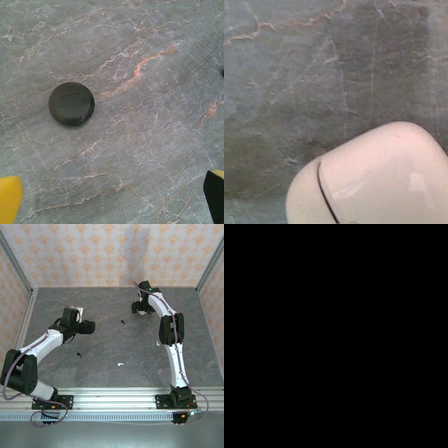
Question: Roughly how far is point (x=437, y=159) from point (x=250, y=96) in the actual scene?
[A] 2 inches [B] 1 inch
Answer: [A] 2 inches

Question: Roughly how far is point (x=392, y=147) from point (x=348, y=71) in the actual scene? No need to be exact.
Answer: 1 inch

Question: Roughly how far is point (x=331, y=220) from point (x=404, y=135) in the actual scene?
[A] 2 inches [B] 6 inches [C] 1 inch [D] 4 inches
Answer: [C] 1 inch

